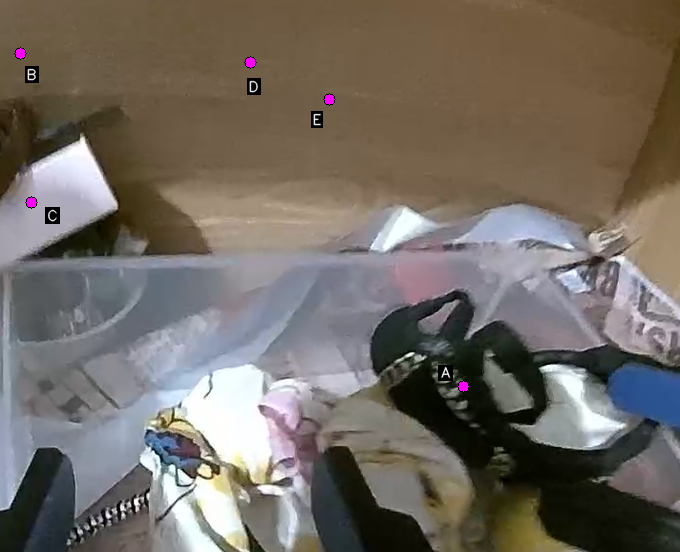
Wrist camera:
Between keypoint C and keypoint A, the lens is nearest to keypoint A.
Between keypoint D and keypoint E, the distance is 0.054 m.
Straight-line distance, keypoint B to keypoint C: 0.087 m.
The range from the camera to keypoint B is 0.240 m.
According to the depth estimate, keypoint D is 0.295 m from the camera.
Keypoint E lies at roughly 0.329 m from the camera.
